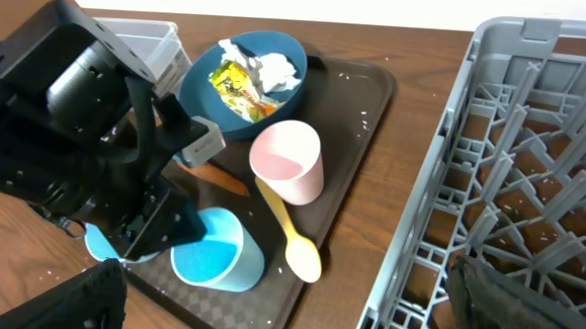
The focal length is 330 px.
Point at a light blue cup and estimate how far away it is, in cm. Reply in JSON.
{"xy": [217, 263], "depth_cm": 33.8}
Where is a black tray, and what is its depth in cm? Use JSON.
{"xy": [239, 319], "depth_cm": 35.4}
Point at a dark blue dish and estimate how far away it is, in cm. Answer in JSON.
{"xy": [264, 42], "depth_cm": 52.7}
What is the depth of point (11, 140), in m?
0.188
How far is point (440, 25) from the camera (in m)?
0.482
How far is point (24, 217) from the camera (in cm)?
53.6
